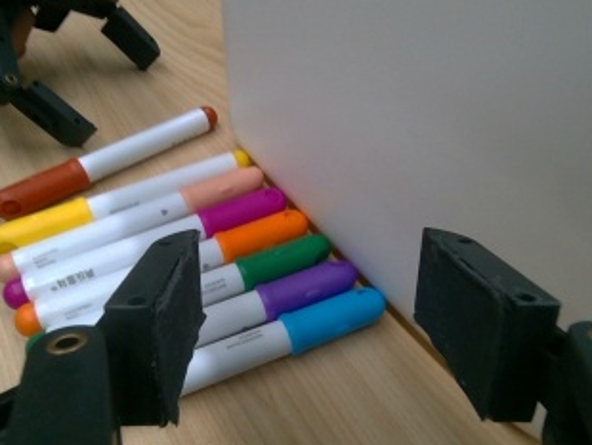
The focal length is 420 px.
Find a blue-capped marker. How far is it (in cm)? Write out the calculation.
Location: (310, 327)
Endpoints: (274, 322), (286, 354)
Span in pixels = √((286 - 274)² + (354 - 322)²) = 34 px
Actual span ≈ 1.4 cm
Distance = focal length · actual span / span in pixels = 420 · 1.4 / 34 = 17.3 cm
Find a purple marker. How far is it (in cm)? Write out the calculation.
Location: (323, 281)
Endpoints: (267, 282), (278, 313)
Span in pixels = √((278 - 267)² + (313 - 282)²) = 33 px
Actual span ≈ 1.4 cm
Distance = focal length · actual span / span in pixels = 420 · 1.4 / 33 = 17.8 cm
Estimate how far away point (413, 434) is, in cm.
15.9
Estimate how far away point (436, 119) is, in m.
0.116
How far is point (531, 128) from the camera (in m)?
0.095
